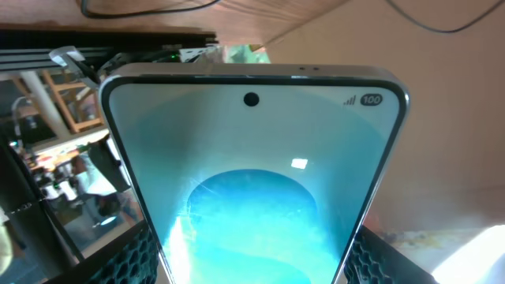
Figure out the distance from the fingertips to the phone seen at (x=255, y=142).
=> Around 45 millimeters
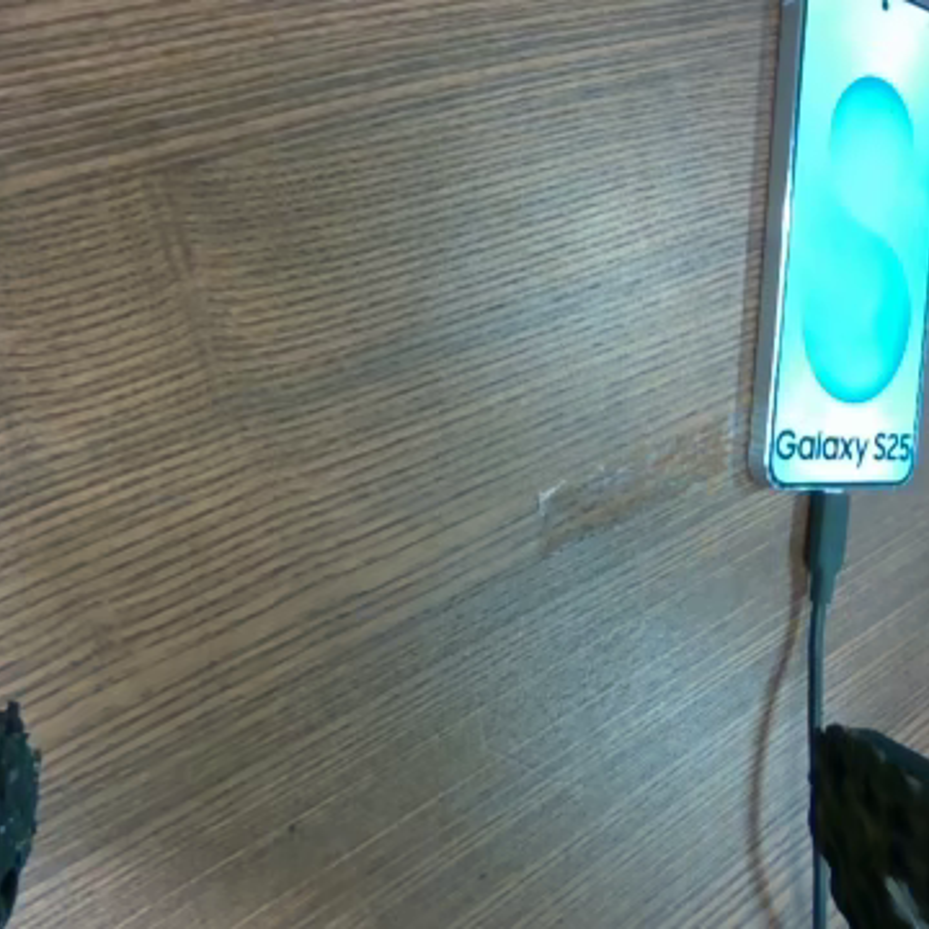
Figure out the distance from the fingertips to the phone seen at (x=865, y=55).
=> Around 236 millimeters
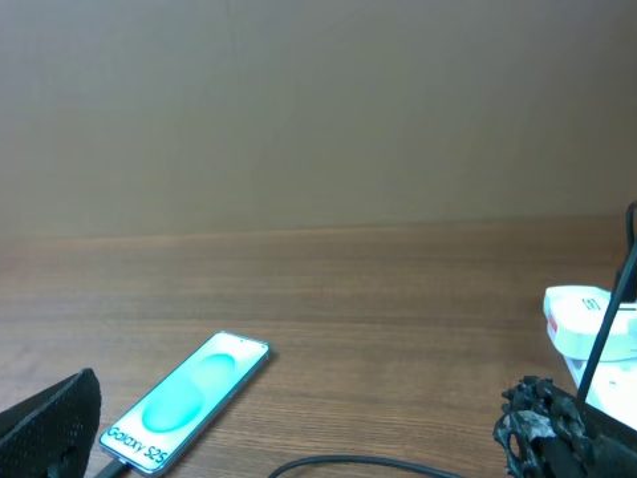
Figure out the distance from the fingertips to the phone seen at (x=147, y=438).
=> Around 275 millimeters
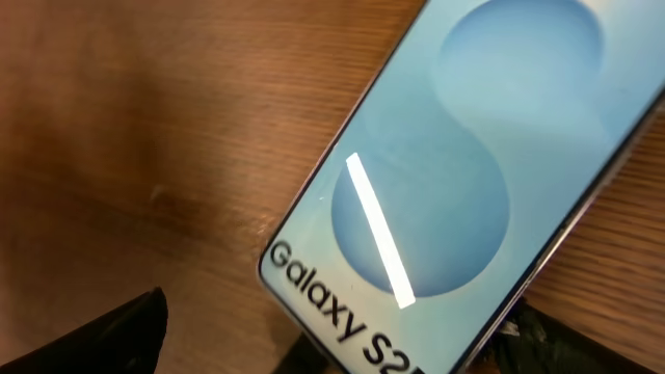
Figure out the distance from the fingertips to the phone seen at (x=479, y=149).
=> Around 64 millimeters
